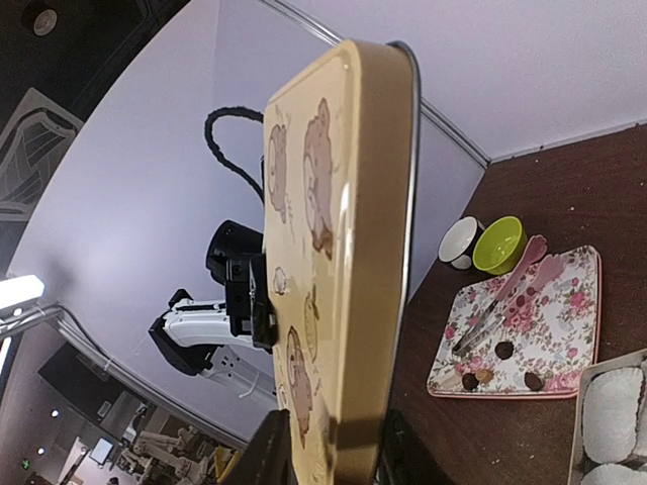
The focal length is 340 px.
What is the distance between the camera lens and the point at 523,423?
344 mm

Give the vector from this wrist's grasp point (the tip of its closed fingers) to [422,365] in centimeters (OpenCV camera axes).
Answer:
(17.8, 18.5, 52.2)

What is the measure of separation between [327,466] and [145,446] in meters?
1.499

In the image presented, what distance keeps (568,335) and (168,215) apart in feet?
2.661

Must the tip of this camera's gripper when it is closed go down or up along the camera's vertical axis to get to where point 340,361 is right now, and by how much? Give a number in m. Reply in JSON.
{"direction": "up", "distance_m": 0.029}

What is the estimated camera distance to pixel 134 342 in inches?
28.71

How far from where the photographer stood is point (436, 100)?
2.719 ft

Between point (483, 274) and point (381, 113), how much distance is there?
24.90 inches

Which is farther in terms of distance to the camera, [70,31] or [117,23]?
[117,23]

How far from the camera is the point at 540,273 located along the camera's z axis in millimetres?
428

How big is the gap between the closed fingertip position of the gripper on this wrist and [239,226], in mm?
273

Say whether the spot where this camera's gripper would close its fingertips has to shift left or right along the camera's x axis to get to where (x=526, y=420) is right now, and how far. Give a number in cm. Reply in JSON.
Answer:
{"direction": "right", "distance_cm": 24.8}

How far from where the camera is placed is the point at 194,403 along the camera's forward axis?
0.756 meters

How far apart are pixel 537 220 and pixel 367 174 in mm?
622

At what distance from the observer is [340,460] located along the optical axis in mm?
76

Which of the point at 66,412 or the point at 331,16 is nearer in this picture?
the point at 331,16

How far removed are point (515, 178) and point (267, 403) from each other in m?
0.700

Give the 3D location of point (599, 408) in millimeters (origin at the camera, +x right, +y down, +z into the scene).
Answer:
(290, 179, 255)

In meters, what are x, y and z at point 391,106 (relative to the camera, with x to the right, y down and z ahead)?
(0.012, -0.025, 0.061)

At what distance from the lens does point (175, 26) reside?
73.4 cm

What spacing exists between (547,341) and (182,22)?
1058mm

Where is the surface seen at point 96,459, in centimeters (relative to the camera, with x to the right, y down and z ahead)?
(-265.8, 250.7, 274.0)

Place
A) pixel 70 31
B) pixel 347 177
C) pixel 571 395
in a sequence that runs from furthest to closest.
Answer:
pixel 70 31 > pixel 571 395 > pixel 347 177

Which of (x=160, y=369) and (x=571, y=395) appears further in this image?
(x=160, y=369)

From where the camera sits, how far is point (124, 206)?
724 mm

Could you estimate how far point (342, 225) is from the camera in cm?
6.7

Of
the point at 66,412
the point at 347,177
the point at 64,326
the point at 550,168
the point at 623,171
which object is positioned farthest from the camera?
the point at 66,412
